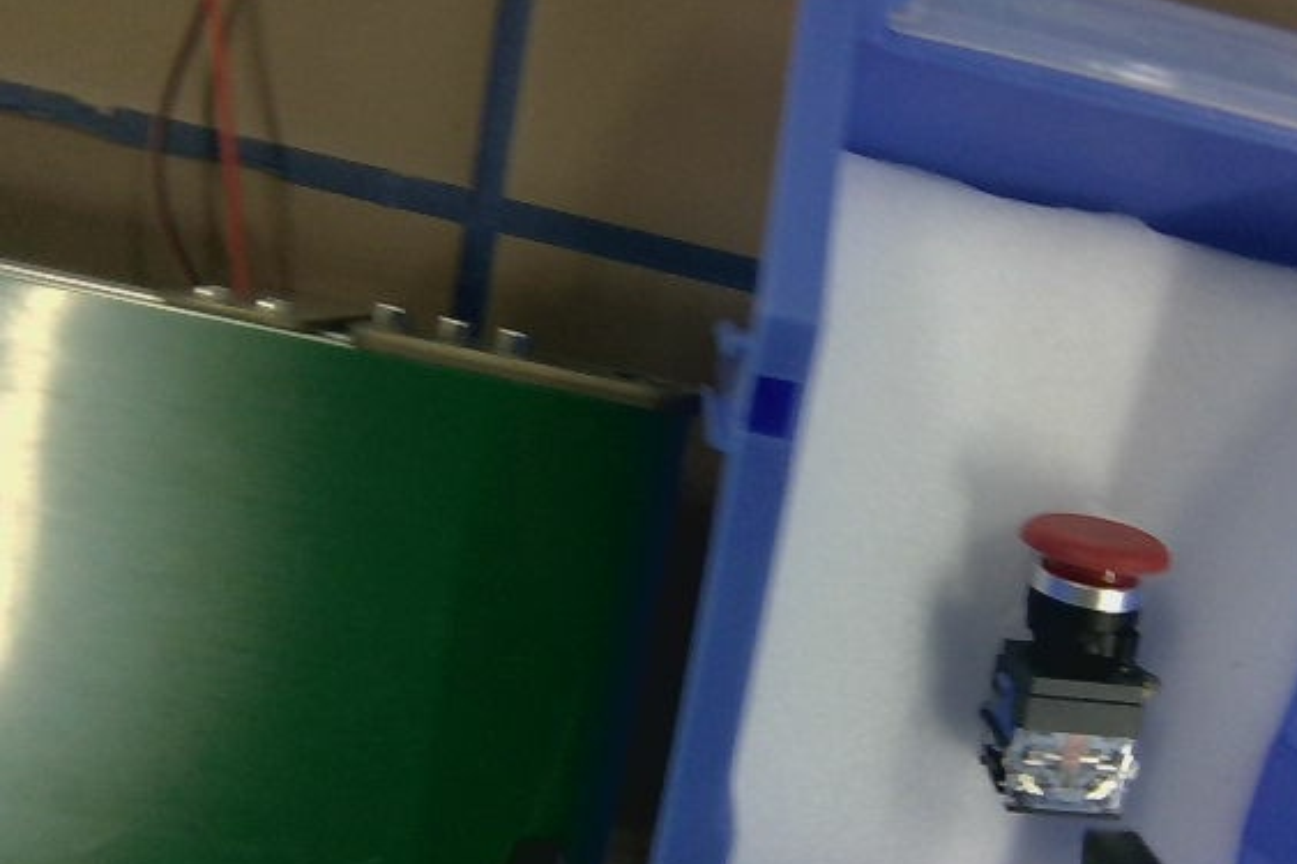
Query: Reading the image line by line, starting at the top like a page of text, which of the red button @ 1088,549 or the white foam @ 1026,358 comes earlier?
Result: the white foam
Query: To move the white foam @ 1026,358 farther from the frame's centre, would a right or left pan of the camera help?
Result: left
